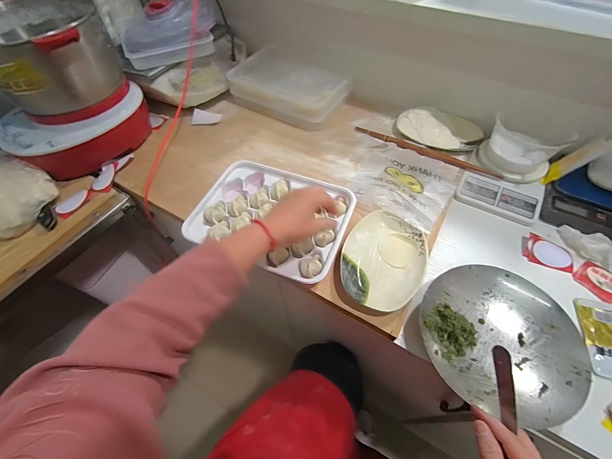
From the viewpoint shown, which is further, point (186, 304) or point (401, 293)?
point (401, 293)

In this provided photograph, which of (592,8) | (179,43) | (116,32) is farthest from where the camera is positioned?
(116,32)

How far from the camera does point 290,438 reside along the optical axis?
0.497m

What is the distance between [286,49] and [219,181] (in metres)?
0.485

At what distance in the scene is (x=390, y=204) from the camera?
55.0 centimetres

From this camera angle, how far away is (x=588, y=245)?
0.523 metres

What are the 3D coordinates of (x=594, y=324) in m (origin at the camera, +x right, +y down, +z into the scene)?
(0.470, 0.155, 0.463)

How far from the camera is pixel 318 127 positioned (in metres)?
0.733

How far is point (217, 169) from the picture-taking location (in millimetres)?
657

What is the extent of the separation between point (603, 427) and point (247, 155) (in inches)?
30.41

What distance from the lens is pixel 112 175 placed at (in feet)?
2.101

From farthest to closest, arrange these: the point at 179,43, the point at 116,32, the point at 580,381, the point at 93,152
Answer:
the point at 116,32 > the point at 179,43 > the point at 93,152 > the point at 580,381

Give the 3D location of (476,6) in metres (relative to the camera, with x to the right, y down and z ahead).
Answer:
(0.348, -0.457, 0.583)

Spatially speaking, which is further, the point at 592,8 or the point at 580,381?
the point at 592,8

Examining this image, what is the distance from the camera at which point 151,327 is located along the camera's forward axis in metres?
0.295

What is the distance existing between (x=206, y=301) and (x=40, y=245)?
1.553ft

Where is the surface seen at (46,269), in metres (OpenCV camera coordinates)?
(-0.512, 0.079, 0.561)

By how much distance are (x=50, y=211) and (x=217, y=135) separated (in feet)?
1.282

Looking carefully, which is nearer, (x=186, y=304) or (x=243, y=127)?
(x=186, y=304)

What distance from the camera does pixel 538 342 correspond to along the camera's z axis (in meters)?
0.434

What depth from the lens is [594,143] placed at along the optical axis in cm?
54.2

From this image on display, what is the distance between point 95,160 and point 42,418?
599 millimetres

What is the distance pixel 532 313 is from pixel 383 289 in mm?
236
